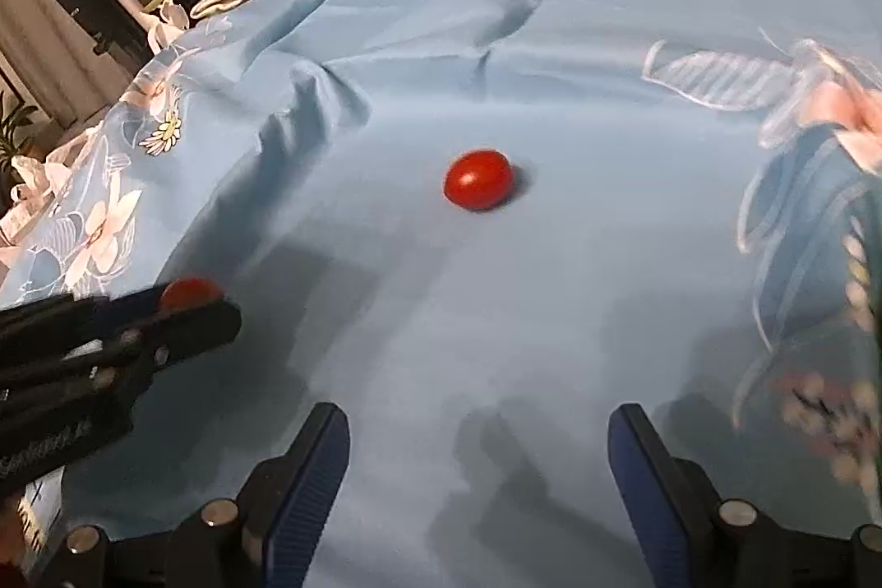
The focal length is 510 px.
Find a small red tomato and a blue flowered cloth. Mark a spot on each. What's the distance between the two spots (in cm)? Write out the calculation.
Small red tomato: at (479, 179), depth ≈ 20.9 cm
Blue flowered cloth: at (712, 90), depth ≈ 20.8 cm
Offset in the image plane ≈ 11.9 cm
Depth offset = 20.9 - 20.8 = 0.1 cm
Straight-line distance = √(offset in the image plane² + depth offset²) = √(11.9² + 0.1²) = 11.9 cm
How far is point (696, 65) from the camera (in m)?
0.21
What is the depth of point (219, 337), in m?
0.17
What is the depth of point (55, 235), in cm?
30.8
